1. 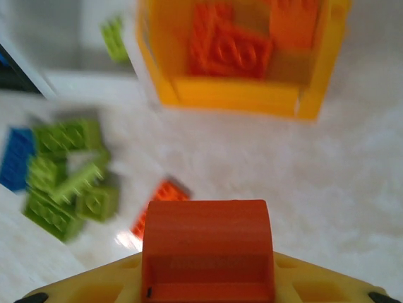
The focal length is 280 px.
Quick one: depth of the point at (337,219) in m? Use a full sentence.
Along the camera's viewing axis, the point at (337,219) is 0.222 m out.
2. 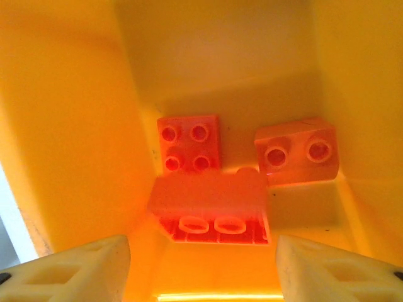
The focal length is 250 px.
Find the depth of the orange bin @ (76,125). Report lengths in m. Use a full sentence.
From the lens, the orange bin @ (76,125) is about 0.095 m away.
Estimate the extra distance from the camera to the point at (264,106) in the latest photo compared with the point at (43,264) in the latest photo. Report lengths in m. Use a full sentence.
Behind the point at (43,264) in the latest photo, at a greater camera distance, sits the point at (264,106) in the latest photo, by 0.058 m.
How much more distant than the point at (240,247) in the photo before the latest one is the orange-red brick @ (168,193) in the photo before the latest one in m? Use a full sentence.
Along the depth axis, the orange-red brick @ (168,193) in the photo before the latest one lies beyond the point at (240,247) in the photo before the latest one by 0.185 m.
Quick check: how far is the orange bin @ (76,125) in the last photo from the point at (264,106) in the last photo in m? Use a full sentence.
Measured in 3D, the distance from the orange bin @ (76,125) in the last photo to the point at (264,106) in the last photo is 0.087 m.
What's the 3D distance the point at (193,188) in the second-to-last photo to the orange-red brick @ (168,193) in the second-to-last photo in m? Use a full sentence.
Going straight from the point at (193,188) in the second-to-last photo to the orange-red brick @ (168,193) in the second-to-last photo covers 0.024 m.
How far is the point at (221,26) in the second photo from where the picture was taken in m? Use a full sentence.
Along the camera's viewing axis, the point at (221,26) in the second photo is 0.120 m out.
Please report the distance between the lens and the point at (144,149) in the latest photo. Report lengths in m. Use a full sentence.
The picture puts the point at (144,149) in the latest photo at a depth of 0.134 m.
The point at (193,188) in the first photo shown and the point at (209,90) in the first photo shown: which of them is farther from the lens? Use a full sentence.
Depth comparison of the point at (193,188) in the first photo shown and the point at (209,90) in the first photo shown: the farther is the point at (193,188) in the first photo shown.
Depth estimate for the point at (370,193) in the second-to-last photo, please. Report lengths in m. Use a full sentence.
The z-distance from the camera to the point at (370,193) in the second-to-last photo is 0.214 m.
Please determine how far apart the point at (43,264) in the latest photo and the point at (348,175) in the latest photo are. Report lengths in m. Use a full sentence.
The direct distance between the point at (43,264) in the latest photo and the point at (348,175) in the latest photo works out to 0.128 m.
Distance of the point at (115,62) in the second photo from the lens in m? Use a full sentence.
Measured from the camera, the point at (115,62) in the second photo is 0.124 m away.
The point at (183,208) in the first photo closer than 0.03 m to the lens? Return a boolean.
false
